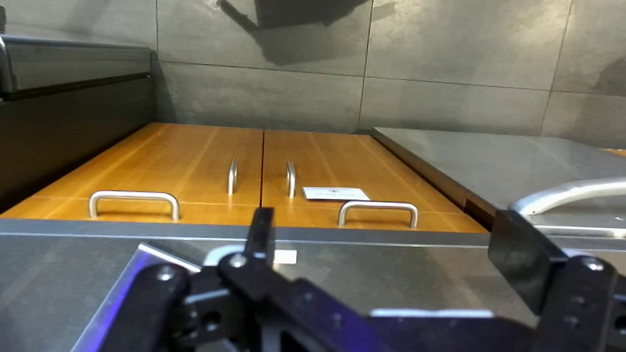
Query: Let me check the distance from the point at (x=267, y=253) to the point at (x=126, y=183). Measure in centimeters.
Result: 55.9 centimeters
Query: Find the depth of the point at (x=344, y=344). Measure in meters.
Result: 0.077 meters
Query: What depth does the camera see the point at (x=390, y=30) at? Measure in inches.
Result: 46.0 inches
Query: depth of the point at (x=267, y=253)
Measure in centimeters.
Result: 12.6 centimeters
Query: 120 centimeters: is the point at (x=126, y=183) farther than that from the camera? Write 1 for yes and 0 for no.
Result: 0
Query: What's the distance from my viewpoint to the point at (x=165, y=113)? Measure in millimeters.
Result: 1178 millimeters
